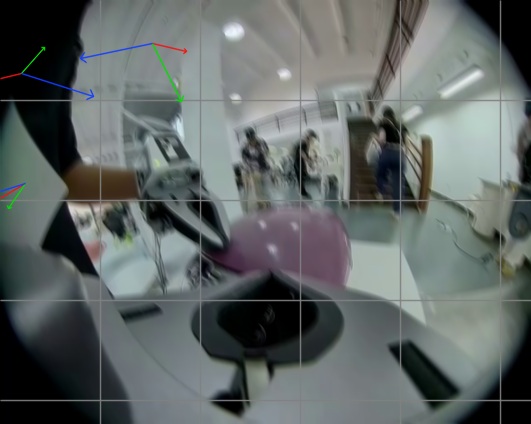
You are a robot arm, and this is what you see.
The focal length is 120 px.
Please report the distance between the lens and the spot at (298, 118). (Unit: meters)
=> 5.490 m
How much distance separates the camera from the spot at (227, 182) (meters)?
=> 0.901 m
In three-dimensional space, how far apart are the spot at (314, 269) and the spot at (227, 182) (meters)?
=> 0.902 m
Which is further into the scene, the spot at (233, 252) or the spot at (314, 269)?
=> The spot at (233, 252)
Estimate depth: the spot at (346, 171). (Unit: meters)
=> 2.010 m
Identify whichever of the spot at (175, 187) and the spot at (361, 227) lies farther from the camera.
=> The spot at (361, 227)
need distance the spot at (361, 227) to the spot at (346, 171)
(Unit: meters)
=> 1.071 m
